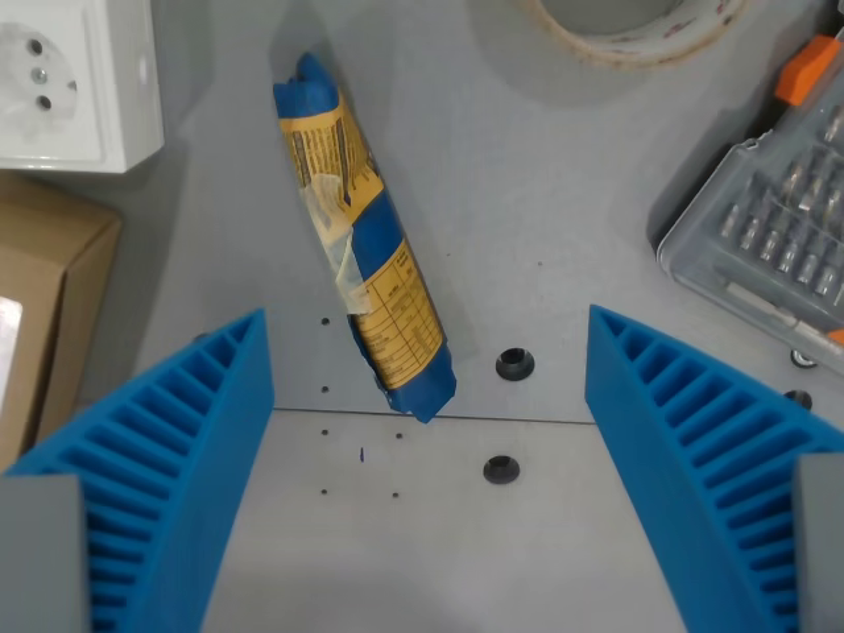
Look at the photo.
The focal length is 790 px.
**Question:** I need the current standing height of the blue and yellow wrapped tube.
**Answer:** Its top is 3.7 centimeters up.

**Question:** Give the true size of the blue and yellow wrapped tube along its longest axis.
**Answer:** Somewhere around 14.8 centimeters.

